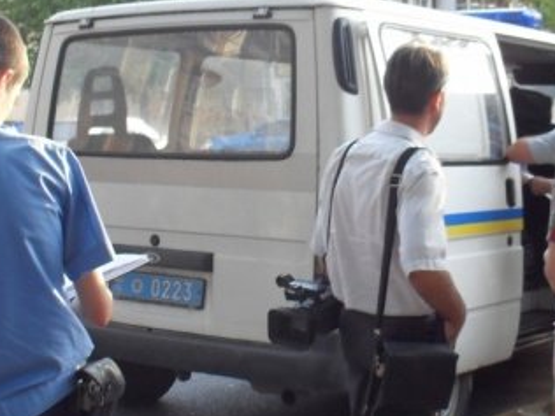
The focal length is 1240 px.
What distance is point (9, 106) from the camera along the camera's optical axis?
2713 millimetres

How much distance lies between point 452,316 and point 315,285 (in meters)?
0.64

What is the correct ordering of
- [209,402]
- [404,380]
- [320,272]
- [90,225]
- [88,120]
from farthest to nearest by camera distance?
[209,402], [88,120], [320,272], [404,380], [90,225]

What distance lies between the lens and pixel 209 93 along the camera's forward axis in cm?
562

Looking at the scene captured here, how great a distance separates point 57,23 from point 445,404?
3.11m

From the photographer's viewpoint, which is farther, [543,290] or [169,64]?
[543,290]

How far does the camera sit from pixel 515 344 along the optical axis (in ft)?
21.4

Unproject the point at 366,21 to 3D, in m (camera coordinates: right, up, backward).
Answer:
(0.38, 0.80, -5.37)

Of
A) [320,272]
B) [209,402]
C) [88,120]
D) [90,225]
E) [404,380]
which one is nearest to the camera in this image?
[90,225]

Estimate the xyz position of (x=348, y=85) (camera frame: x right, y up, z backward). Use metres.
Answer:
(0.30, 0.52, -5.23)

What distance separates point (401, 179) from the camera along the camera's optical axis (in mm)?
3815

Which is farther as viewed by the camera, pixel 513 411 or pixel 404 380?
pixel 513 411

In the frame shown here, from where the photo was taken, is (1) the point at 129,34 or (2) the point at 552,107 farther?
(2) the point at 552,107

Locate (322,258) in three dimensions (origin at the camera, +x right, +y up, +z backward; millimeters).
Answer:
(173, -197, -4809)

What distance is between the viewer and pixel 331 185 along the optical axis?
4099 mm

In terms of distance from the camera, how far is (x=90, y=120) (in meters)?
5.99

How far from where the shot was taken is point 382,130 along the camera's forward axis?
13.0 ft

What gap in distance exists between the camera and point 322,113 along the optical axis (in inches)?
206

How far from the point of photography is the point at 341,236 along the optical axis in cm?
401

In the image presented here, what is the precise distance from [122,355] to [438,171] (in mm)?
2427

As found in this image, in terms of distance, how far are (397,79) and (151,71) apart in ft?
6.92

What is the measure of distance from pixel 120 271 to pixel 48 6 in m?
35.9

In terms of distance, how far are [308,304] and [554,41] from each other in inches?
139
